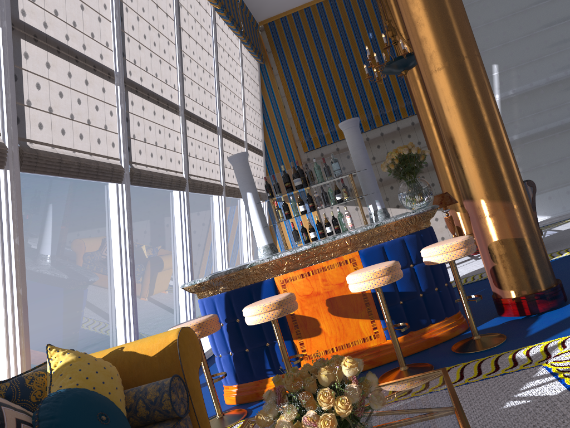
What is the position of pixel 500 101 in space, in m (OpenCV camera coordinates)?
(4.04, -2.32, 9.76)

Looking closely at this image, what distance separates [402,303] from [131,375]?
2126mm

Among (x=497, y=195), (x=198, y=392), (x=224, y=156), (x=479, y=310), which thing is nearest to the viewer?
(x=198, y=392)

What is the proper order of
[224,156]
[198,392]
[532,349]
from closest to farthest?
1. [198,392]
2. [532,349]
3. [224,156]

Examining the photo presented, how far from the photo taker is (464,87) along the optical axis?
13.0 feet

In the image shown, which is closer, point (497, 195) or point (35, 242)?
point (497, 195)

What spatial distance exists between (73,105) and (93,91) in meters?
0.37

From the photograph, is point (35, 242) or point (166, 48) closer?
point (166, 48)

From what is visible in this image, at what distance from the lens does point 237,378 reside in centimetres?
400

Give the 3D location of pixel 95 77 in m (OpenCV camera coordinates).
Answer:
(-1.79, -1.26, 4.42)

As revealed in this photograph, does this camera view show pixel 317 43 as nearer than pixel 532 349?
No

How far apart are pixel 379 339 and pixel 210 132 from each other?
15.1 feet

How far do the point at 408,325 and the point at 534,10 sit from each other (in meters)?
8.76

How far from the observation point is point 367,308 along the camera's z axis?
3.89 metres

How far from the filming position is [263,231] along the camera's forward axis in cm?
520

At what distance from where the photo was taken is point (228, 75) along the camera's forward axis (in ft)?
27.7

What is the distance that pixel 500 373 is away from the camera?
2932 mm

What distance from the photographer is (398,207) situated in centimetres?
1027

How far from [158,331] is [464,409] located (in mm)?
25001

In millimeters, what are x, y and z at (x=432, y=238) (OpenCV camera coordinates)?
(1134, 162, 4097)

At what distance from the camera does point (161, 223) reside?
88.6ft

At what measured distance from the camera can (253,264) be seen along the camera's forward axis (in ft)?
12.7

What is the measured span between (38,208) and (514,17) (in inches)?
839
